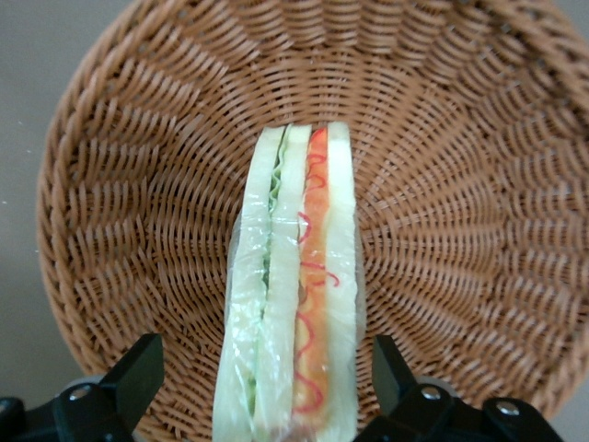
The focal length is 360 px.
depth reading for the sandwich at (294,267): 14.2 centimeters
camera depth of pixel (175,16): 15.8 centimeters
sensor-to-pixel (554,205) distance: 18.8 centimeters
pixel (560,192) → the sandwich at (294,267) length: 14.7 centimeters
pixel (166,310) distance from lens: 22.9 centimeters
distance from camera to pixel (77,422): 9.3 centimeters
